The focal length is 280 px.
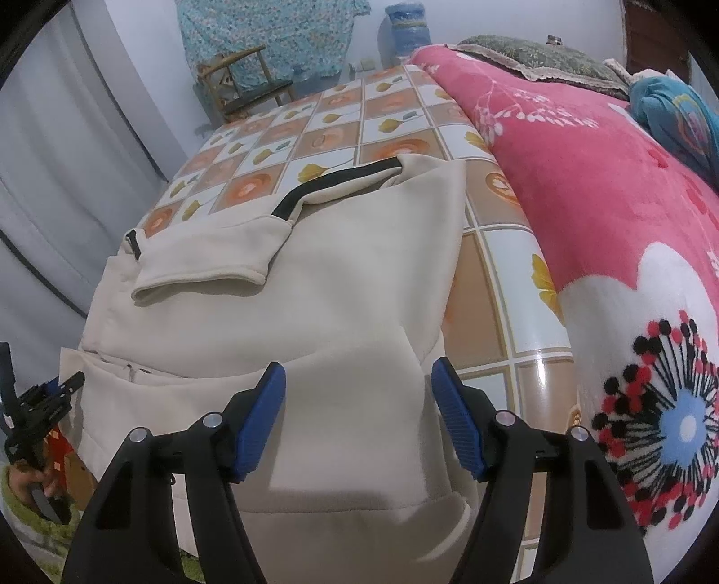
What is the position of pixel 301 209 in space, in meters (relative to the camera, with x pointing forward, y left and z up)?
(0.220, 0.045, 0.073)

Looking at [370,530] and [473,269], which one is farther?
[473,269]

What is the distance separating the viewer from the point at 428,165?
0.689 feet

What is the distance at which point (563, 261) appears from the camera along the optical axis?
14.8 cm

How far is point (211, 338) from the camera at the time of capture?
0.179 meters

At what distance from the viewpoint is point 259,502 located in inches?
4.23

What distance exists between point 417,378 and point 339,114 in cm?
45.3

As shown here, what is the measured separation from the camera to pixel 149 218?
38.5 centimetres

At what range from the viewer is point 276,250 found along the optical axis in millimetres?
200

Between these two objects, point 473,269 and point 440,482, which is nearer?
point 440,482

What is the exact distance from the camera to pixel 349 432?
122 millimetres

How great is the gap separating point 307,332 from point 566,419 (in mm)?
150

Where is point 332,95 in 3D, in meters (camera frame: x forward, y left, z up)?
(0.482, 0.051, 0.438)

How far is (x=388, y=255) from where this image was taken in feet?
0.567

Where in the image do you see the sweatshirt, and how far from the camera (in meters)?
(314, 279), 0.180 meters

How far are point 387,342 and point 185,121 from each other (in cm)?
208.3

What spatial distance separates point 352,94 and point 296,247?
0.449 m

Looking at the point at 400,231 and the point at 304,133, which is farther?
the point at 304,133

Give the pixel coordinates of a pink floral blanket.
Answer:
(606, 202)
